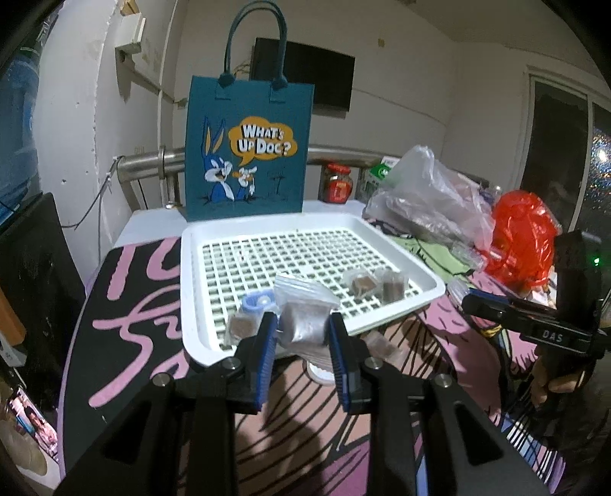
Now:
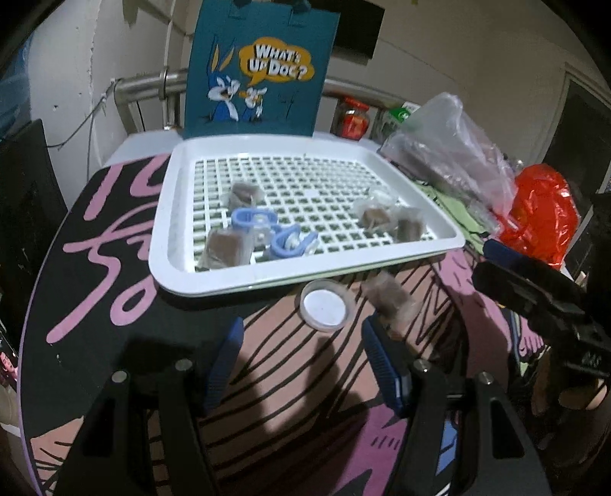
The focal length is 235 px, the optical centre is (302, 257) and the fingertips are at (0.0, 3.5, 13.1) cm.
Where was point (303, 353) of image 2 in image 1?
[312, 404]
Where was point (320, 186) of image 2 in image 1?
[314, 261]
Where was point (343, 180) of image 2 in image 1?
[333, 251]
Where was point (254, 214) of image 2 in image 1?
[260, 297]
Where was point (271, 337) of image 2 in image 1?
[285, 395]
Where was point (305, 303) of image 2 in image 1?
[311, 365]
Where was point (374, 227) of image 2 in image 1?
[362, 294]
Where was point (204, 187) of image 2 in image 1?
[215, 271]
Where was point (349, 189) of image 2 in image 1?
[339, 260]
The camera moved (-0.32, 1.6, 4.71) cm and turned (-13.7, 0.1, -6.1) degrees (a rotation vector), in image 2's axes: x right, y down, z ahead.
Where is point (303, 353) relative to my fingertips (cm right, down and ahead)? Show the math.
Same point in image 1: (312, 404)
Lens distortion: too large to triangulate
Depth by eye ≈ 14.8 cm
Right of the camera ≈ 0.0 cm
Down from the camera ≈ 6.4 cm
From the fingertips = (right, down, depth) - fingertips = (0.0, 6.4, 14.8) - (0.0, 3.5, 13.1) = (0.0, 2.9, 1.7) cm
Would the fingertips close on that exact spot? no
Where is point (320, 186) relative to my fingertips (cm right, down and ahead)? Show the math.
Same point in image 1: (314, 261)
Lens distortion: too large to triangulate
Depth by eye ≈ 28.6 cm
Right of the camera ≈ 2.3 cm
Down from the camera ≈ -9.0 cm
From the fingertips = (right, down, depth) - fingertips = (2.3, -9.0, 28.6) - (0.0, 3.5, 13.1) = (2.3, -12.5, 15.5) cm
Would the fingertips close on that exact spot? no
